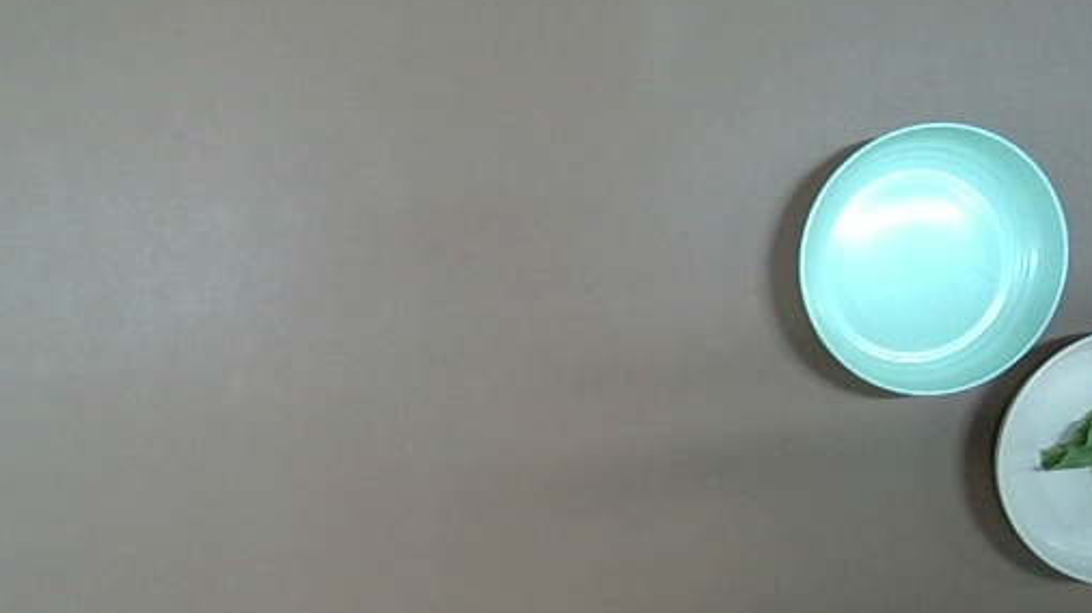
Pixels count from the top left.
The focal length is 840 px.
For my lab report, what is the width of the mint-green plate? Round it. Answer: Side to side, the width of the mint-green plate is about 19 cm.
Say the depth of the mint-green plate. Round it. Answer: The distance between the lens and the mint-green plate is 62 cm.
